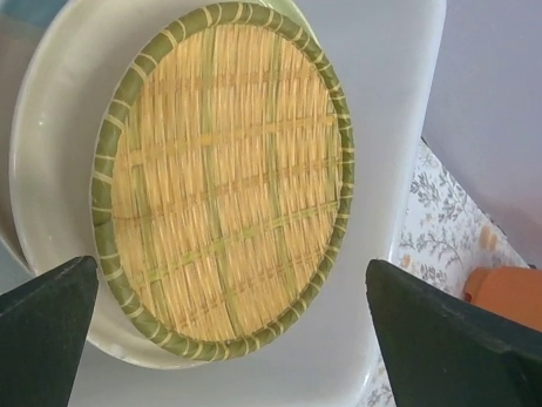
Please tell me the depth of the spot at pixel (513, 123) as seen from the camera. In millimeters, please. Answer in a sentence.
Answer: The depth of the spot at pixel (513, 123) is 487 millimetres.
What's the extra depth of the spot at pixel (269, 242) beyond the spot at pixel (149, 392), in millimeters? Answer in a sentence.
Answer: The depth of the spot at pixel (269, 242) minus the depth of the spot at pixel (149, 392) comes out to 49 millimetres.
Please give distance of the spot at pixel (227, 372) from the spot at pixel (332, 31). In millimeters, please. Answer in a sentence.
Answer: From the spot at pixel (227, 372) to the spot at pixel (332, 31) it is 241 millimetres.
